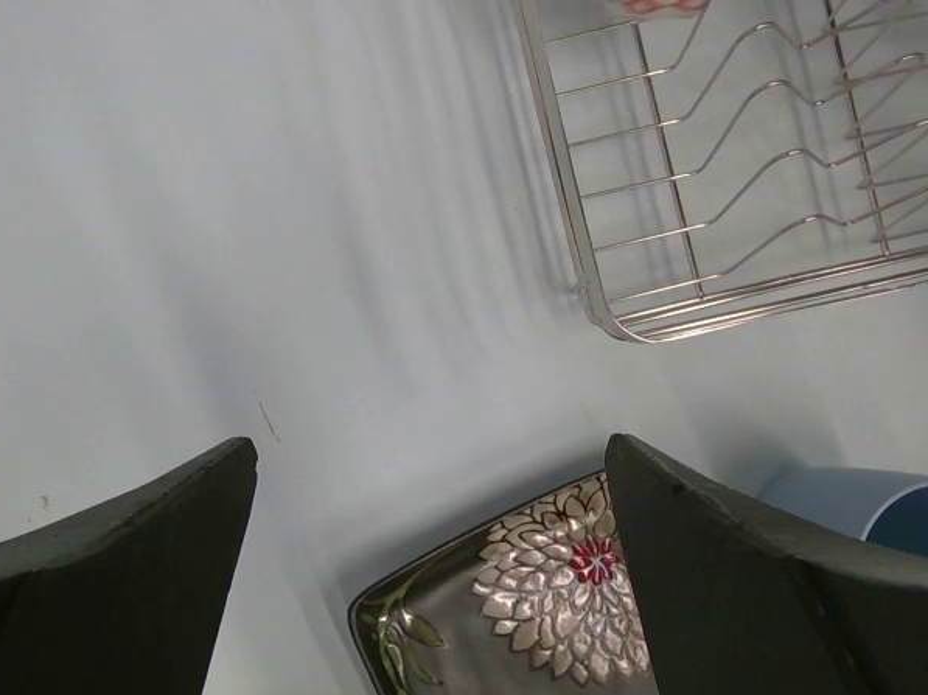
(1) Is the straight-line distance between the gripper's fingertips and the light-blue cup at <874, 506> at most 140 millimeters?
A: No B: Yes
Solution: A
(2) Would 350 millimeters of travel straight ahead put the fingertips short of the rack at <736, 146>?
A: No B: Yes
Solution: A
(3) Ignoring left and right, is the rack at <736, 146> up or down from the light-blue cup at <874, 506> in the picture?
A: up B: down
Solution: A
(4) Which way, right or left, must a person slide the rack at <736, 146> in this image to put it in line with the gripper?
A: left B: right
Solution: A
